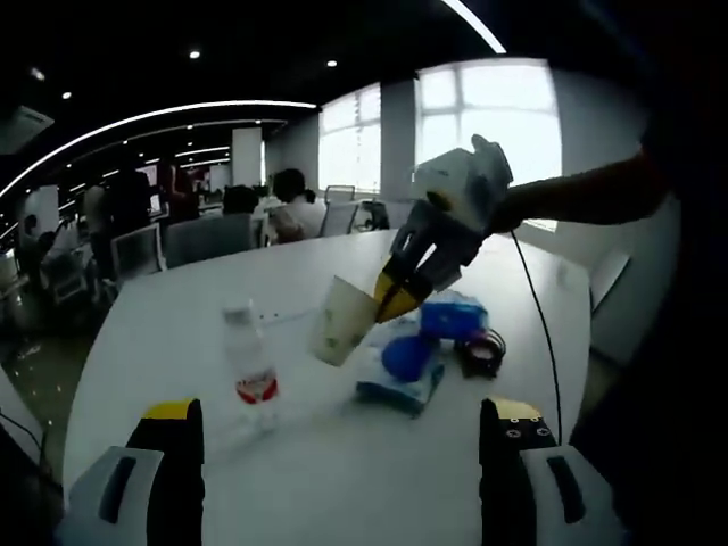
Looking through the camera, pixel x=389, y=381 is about 318 mm away.
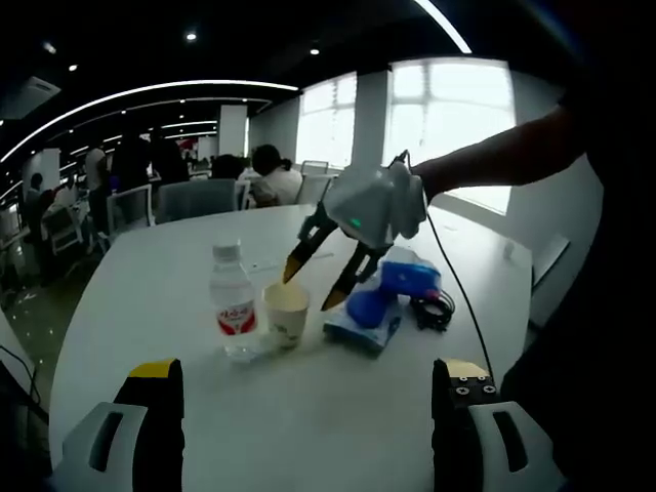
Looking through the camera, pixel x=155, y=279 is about 437 mm away.
